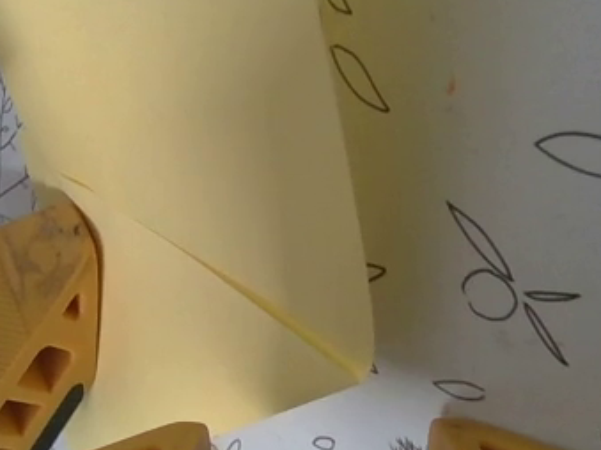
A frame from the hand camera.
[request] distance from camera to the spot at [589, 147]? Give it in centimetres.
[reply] 6.5 cm
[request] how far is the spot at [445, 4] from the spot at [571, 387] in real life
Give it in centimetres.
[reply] 4.3 cm
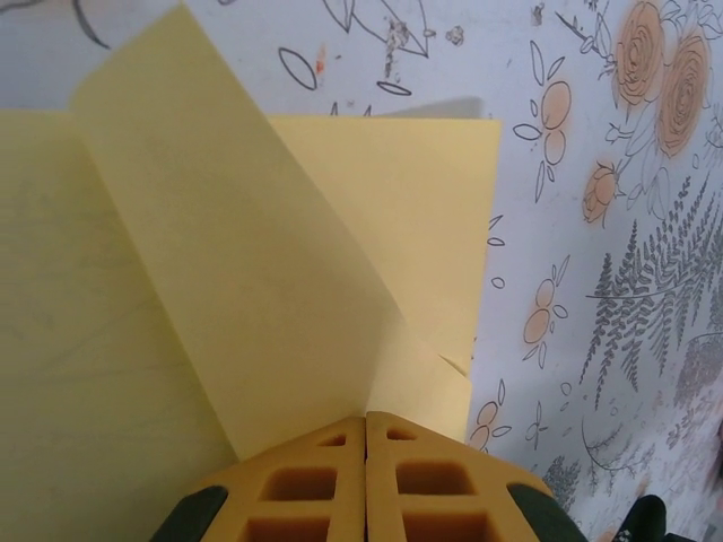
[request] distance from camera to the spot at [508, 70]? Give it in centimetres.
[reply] 9.4 cm
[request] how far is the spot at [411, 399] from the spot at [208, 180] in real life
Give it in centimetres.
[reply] 6.4 cm
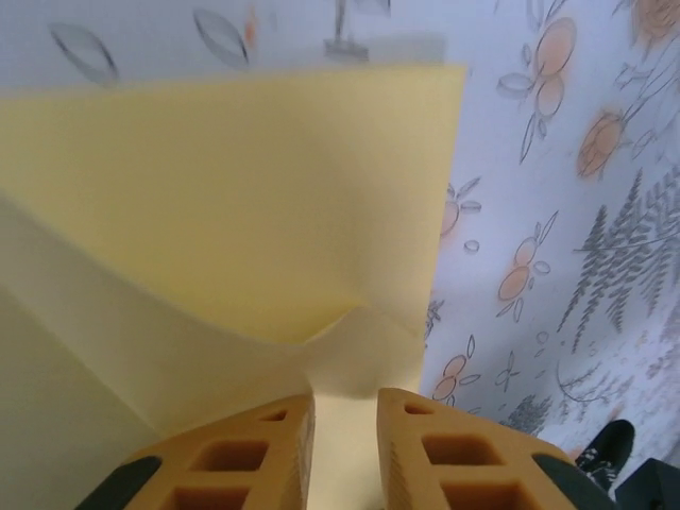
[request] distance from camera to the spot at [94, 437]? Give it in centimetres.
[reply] 6.6 cm
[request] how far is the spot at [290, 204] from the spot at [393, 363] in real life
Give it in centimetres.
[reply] 5.2 cm
